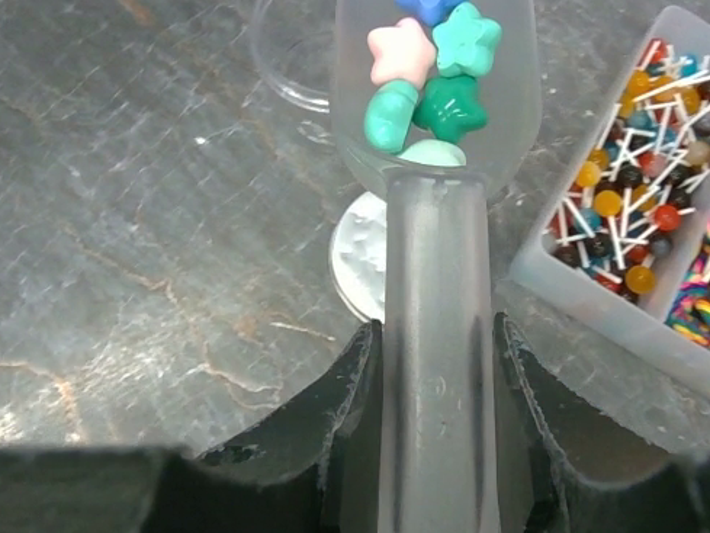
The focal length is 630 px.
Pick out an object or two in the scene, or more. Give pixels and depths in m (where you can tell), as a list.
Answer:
- clear scoop (433, 189)
- divided tray (590, 301): 0.298 m

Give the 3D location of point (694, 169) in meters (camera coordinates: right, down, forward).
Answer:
(0.194, -0.056, 0.334)

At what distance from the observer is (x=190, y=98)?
36.3 centimetres

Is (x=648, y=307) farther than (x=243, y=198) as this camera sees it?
No

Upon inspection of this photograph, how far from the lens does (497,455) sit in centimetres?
11.6

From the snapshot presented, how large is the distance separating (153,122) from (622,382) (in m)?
0.292

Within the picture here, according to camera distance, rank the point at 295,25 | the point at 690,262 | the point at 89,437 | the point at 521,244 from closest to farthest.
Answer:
the point at 690,262, the point at 89,437, the point at 521,244, the point at 295,25

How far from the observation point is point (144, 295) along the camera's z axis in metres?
0.334

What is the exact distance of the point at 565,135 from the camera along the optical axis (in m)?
0.363

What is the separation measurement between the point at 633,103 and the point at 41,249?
12.72 inches

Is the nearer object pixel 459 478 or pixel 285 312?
pixel 459 478

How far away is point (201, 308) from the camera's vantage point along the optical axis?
0.333m

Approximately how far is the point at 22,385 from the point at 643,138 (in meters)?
0.339

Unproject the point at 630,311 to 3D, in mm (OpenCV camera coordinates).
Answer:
(131, 21, 282)

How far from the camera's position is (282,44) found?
37.4 centimetres

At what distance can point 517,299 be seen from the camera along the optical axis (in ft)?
1.104

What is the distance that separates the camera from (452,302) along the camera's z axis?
13.9 cm

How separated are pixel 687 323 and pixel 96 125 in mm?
329
